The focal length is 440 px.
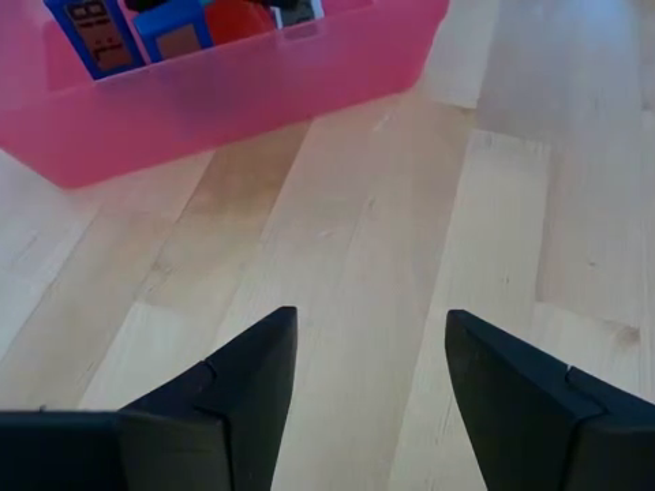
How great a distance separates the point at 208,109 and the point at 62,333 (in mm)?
134

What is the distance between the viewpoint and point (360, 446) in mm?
183

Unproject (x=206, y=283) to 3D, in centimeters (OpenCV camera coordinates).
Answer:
(-6.1, 1.9, 22.2)

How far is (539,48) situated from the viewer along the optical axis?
0.951 ft

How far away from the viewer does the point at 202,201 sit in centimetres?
24.6

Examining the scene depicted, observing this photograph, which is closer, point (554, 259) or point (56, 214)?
point (554, 259)

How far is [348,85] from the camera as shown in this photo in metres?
0.26

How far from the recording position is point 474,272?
21.8 cm

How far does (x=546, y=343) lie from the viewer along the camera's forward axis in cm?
20.0

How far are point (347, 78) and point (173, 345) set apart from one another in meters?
0.17

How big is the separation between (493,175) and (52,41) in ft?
1.04

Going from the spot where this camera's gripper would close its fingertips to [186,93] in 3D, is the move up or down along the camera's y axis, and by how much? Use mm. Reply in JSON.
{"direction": "up", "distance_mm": 96}

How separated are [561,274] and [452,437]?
0.10 meters

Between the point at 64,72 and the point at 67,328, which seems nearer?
the point at 67,328

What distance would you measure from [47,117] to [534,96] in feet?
0.88

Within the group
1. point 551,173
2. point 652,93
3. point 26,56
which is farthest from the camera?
point 26,56

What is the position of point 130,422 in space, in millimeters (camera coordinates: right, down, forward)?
(-16, 14, 36)

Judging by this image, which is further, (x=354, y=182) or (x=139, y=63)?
(x=139, y=63)

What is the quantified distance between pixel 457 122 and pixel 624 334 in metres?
0.14

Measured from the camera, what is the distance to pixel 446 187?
0.24 metres

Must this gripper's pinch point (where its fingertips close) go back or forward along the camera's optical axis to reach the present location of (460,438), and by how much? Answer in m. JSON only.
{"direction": "forward", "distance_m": 0.074}

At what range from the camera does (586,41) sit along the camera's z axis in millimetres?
291

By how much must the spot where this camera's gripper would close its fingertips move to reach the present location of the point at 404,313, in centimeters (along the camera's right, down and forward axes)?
(2.6, 1.2, 10.1)

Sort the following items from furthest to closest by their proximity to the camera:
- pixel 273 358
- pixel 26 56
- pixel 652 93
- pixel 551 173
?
pixel 26 56, pixel 652 93, pixel 551 173, pixel 273 358

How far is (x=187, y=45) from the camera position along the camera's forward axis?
0.24 m

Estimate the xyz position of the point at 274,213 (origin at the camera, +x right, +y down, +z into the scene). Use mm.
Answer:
(-28, -17, 239)

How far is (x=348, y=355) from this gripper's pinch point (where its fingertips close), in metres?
0.10
